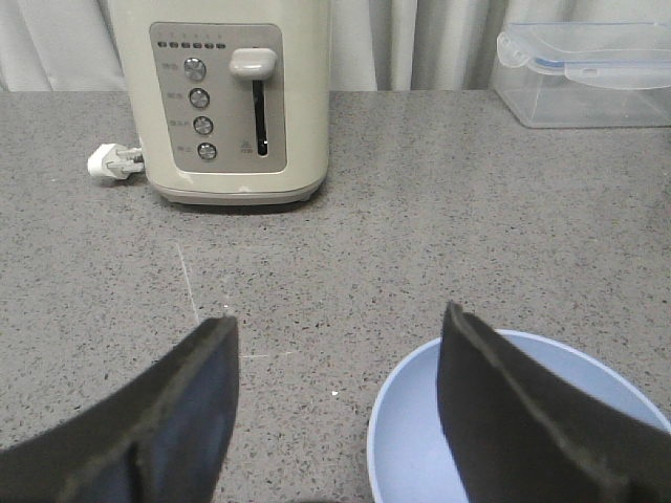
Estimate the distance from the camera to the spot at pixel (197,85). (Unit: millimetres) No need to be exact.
348 millimeters
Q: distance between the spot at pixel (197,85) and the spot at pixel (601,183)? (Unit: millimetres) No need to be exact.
363 millimeters
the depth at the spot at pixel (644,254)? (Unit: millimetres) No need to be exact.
398 millimeters
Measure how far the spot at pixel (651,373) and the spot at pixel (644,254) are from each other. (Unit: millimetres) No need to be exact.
120 millimeters
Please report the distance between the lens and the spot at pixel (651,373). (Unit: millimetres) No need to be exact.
311 millimeters
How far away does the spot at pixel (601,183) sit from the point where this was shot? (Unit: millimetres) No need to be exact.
474 millimeters
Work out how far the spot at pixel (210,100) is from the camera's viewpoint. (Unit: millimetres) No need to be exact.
354 millimeters
